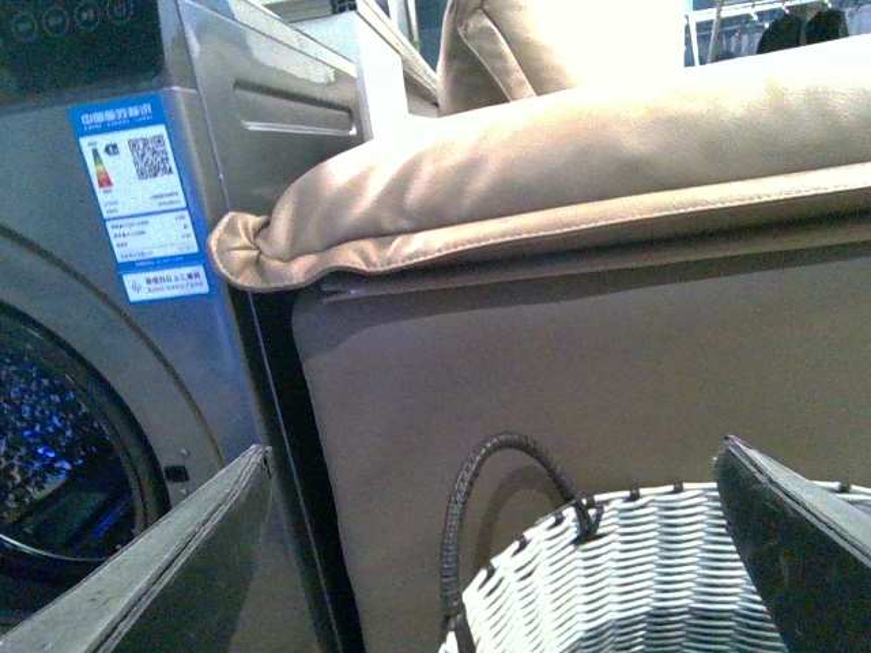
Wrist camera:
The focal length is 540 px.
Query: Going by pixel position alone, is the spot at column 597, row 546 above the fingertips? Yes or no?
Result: No.
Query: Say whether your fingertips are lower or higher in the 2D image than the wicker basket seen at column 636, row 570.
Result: Higher.
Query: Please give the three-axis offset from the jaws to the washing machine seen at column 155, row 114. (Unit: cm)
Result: Left 18.9 cm, then up 1.8 cm, then forward 29.1 cm.
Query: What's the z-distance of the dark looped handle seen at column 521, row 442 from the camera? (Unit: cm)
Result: 37.3 cm.
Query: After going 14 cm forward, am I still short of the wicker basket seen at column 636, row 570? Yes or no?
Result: Yes.
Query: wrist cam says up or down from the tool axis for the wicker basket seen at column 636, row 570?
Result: Down.
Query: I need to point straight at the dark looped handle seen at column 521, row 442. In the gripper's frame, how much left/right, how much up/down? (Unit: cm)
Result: Right 5.0 cm, then down 18.2 cm.
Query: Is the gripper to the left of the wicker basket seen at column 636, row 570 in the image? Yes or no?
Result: Yes.
